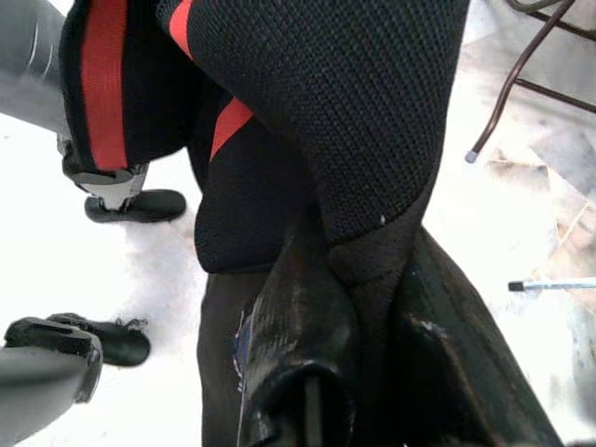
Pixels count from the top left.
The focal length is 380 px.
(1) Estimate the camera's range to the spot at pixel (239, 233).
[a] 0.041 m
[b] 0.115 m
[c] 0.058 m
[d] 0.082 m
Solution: b
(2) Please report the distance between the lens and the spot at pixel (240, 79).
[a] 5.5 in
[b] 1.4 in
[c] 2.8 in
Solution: c
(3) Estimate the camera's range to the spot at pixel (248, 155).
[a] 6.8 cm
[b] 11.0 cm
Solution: b
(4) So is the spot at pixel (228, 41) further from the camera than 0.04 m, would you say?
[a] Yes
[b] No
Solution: a
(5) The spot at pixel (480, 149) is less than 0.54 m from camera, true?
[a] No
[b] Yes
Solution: a
